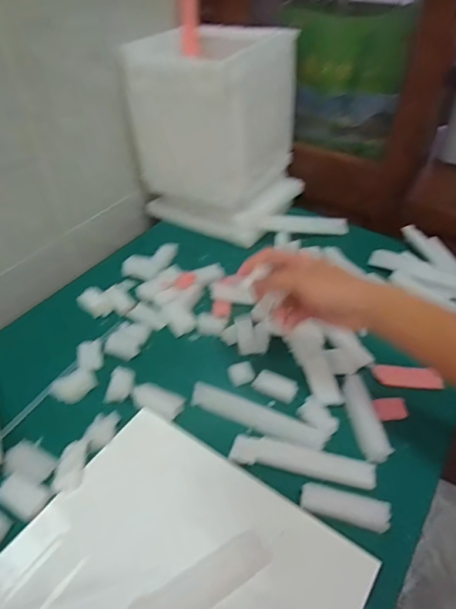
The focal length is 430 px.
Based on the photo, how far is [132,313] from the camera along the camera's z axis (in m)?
0.635

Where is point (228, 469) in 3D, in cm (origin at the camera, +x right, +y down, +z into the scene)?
(0.0, 17.4, 45.2)

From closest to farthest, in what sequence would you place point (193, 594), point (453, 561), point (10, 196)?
point (193, 594) → point (10, 196) → point (453, 561)

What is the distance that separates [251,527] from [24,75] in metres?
0.624

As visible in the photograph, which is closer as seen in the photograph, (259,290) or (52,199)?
(259,290)

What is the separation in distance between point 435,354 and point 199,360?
30.4cm

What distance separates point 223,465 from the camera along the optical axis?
458mm

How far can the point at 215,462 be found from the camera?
46.1cm

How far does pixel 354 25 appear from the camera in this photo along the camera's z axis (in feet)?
2.529

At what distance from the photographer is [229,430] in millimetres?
499

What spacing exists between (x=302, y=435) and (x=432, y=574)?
0.820 m

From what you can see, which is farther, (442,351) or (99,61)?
(99,61)

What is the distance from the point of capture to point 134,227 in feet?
2.705

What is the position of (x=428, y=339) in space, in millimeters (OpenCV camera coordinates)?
(177, 31, 380)

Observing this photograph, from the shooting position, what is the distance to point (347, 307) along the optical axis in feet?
1.352

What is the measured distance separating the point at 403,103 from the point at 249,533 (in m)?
0.683

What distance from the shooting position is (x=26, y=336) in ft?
2.110

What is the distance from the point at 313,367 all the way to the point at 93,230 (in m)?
0.459

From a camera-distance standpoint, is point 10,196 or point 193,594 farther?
point 10,196

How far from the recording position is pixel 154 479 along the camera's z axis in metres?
0.458

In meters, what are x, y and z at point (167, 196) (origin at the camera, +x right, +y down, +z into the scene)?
(-0.110, -0.196, 0.785)

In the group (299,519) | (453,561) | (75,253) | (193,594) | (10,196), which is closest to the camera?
(193,594)

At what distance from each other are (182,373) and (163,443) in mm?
107
